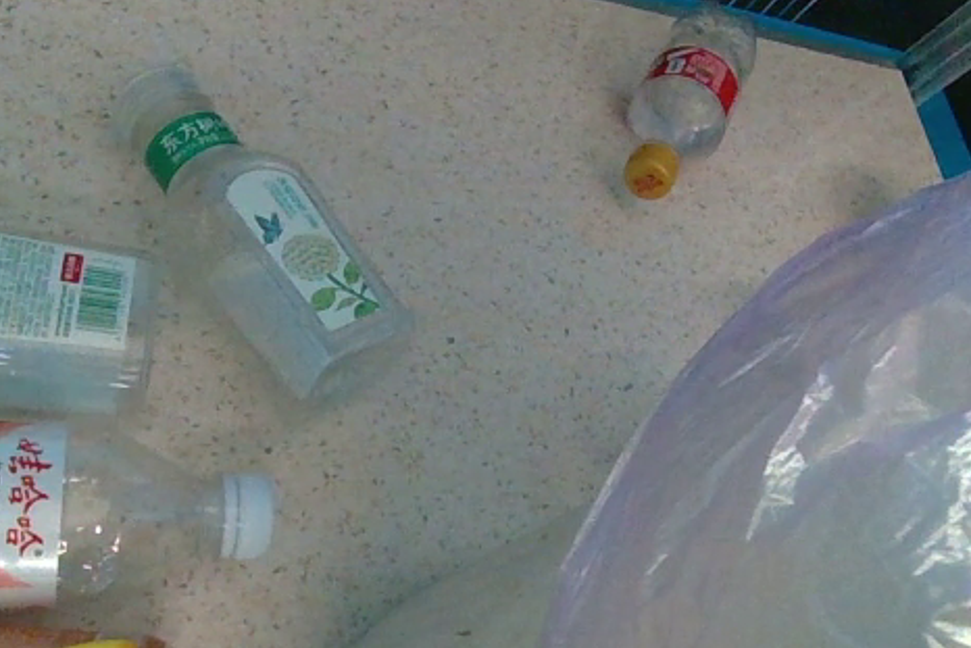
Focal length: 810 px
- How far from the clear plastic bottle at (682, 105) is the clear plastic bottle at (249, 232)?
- Approx. 28.3 centimeters.
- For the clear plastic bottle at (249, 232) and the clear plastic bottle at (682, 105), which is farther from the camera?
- The clear plastic bottle at (682, 105).
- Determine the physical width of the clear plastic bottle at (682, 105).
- Approx. 5.7 centimeters.
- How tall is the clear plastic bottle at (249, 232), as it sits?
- Approx. 6.6 centimeters.
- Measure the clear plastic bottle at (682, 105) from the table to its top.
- Approx. 6.3 centimeters.
